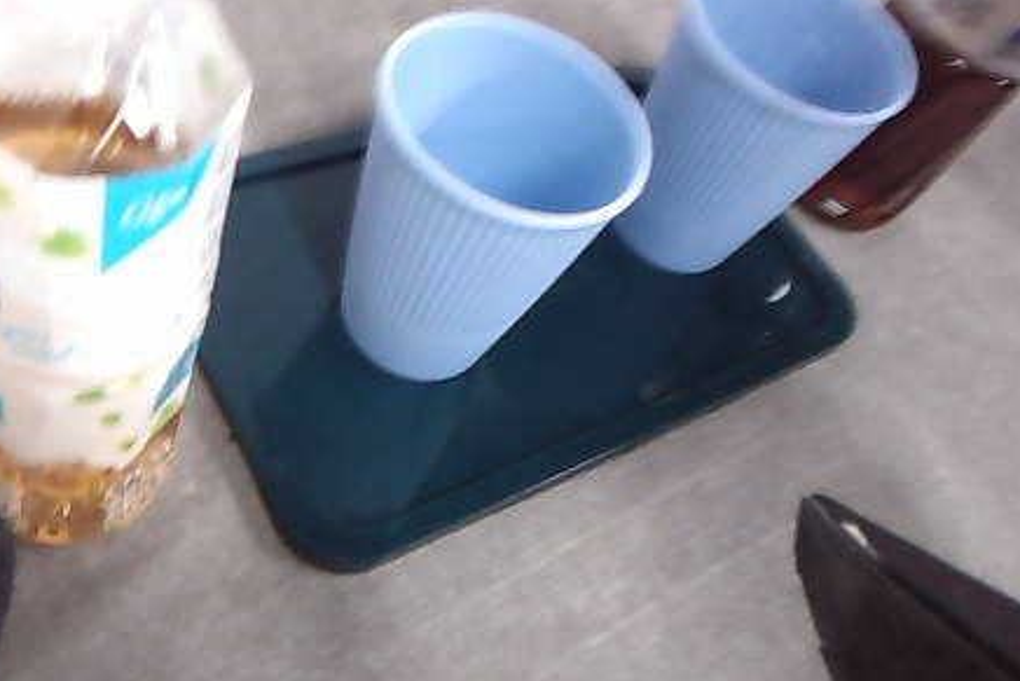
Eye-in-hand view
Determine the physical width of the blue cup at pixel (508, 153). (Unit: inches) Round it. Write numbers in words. Three inches
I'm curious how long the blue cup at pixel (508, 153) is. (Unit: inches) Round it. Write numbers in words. Five inches
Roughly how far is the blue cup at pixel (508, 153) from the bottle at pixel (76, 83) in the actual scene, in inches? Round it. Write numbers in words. Eight inches
